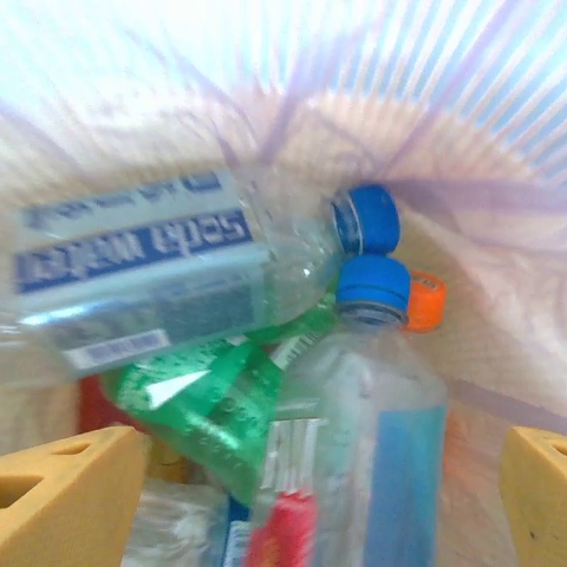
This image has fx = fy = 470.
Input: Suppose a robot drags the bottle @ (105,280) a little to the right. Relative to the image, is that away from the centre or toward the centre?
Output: toward the centre
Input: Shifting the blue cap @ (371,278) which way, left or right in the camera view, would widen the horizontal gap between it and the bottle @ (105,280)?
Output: right
